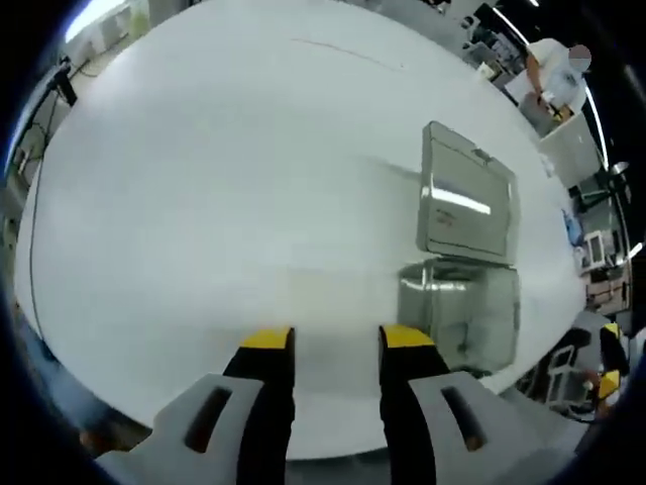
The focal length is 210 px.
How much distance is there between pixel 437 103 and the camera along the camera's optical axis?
318mm

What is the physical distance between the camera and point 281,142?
0.195 m

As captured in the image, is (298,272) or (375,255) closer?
(298,272)

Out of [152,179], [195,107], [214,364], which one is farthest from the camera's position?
[195,107]

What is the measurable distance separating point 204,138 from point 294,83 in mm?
139

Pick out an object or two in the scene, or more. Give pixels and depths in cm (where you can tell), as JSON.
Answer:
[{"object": "white table", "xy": [202, 182], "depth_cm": 16.2}, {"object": "clear case", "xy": [459, 303]}]

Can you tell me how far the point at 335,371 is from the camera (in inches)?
5.90

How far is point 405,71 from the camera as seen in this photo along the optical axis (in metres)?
0.328

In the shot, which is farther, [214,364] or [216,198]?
[216,198]

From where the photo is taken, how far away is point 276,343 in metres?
0.091

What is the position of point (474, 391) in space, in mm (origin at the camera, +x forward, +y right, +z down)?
(39, 42, 46)

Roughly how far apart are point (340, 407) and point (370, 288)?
0.367 ft

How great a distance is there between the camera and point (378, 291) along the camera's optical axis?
0.590 feet

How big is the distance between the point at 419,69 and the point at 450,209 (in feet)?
1.372

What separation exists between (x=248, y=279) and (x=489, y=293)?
0.273 meters

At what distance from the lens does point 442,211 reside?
169 millimetres

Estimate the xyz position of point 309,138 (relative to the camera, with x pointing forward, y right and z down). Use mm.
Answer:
(205, -23, -98)

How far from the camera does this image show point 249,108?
19.7 cm
